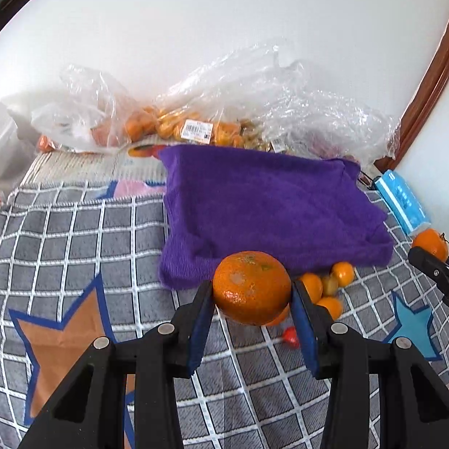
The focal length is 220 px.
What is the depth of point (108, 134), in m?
0.263
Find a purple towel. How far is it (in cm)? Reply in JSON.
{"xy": [302, 211], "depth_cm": 34.6}
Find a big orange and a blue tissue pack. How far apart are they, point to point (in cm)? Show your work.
Big orange: pixel (252, 284), depth ~ 10.3 cm
Blue tissue pack: pixel (397, 194), depth ~ 43.1 cm
Offset across the image ~ 35.2 cm
Depth offset = 43.1 - 10.3 = 32.8 cm
Distance = sqrt(offset across the image**2 + depth offset**2) = sqrt(35.2**2 + 32.8**2) = 48.1 cm
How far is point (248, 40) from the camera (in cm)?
32.8
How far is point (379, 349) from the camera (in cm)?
6.5
